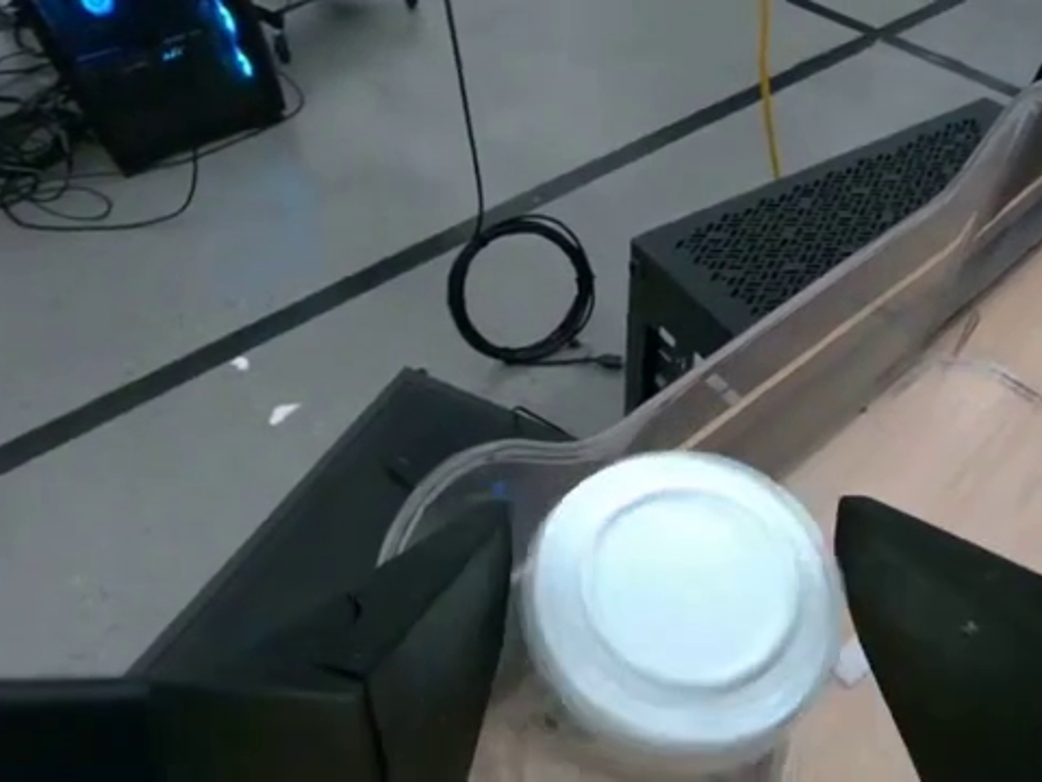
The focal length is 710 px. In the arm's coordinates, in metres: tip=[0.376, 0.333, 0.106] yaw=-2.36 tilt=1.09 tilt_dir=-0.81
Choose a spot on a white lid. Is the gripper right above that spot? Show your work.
White lid: at (682, 574)
Spot straight below the gripper: (667, 520)
Error right in the picture ≈ 0.001 m
Error up in the picture ≈ -0.012 m
Picture right, in the arm's axes = (cos(yaw), sin(yaw)) = (cos(-2.36), sin(-2.36)) = (-0.710, -0.704)
Picture up, in the arm's axes = (-sin(yaw), cos(yaw)) = (0.704, -0.710)
Move = error right × picture right + error up × picture up = 0.001 × (-0.710, -0.704) + (-0.012) × (0.704, -0.710) = (-0.009, 0.008) m
Target = tip + move = (0.376, 0.333) + (-0.009, 0.008) = (0.367, 0.341) m
Distance to move = √((-0.009)² + 0.008²) = 0.012 m
Lined up (within 0.02 m)? 0.012 < 0.02, so yes
